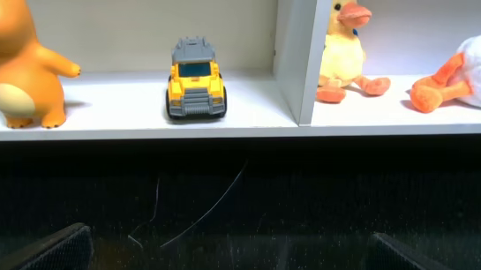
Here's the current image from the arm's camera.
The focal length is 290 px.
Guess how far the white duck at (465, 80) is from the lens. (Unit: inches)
roughly 11.8 inches
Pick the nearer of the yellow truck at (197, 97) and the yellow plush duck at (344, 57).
the yellow truck
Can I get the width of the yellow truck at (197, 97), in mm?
roughly 53 millimetres
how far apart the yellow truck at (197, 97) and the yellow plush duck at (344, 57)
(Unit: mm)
roughly 187 millimetres
